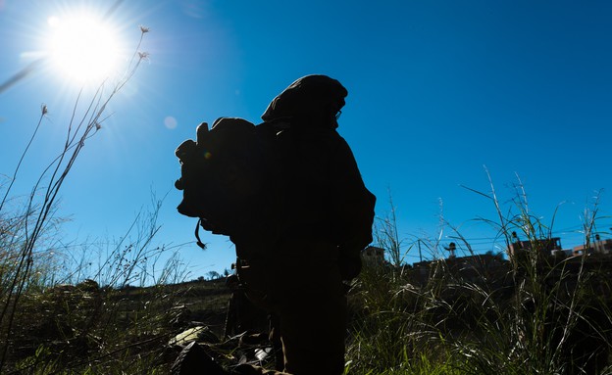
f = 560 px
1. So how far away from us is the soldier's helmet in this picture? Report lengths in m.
Around 2.15 m.
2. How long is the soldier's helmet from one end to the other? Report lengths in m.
Around 0.34 m.
